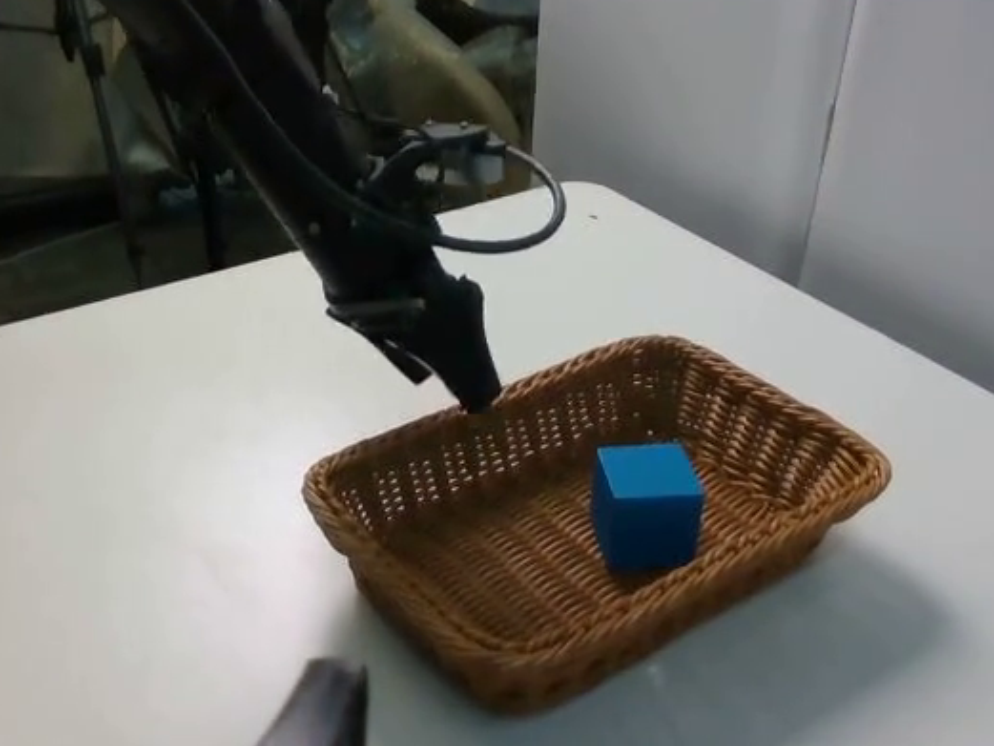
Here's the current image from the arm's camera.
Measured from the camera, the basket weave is 69.7cm away.
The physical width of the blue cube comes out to 6.2cm.
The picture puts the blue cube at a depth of 63.8cm.
